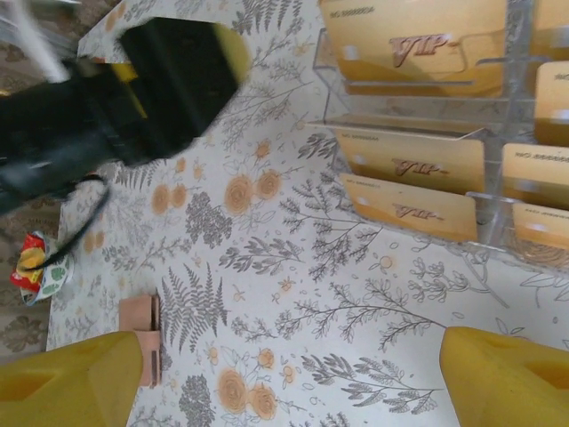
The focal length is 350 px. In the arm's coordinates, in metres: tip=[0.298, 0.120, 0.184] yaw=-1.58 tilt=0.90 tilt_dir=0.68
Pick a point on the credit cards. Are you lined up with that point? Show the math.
Credit cards: at (409, 162)
Going straight down, the gripper lands at: (455, 308)
Gap right in the picture ≈ -0.002 m
Gap up in the picture ≈ 0.085 m
Picture right, in the arm's axes = (cos(yaw), sin(yaw)) = (cos(-1.58), sin(-1.58)) = (-0.009, -1.000)
Picture up, in the arm's axes = (-sin(yaw), cos(yaw)) = (1.000, -0.009)
Move = gap right * picture right + gap up * picture up = -0.002 * (-0.009, -1.000) + 0.085 * (1.000, -0.009) = (0.085, 0.001) m
Target = tip + move = (0.298, 0.120) + (0.085, 0.001) = (0.383, 0.121) m
Distance to move = sqrt(0.085^2 + 0.001^2) = 0.085 m
Lined up (within 0.02 m)? 0.085 >= 0.02, so no
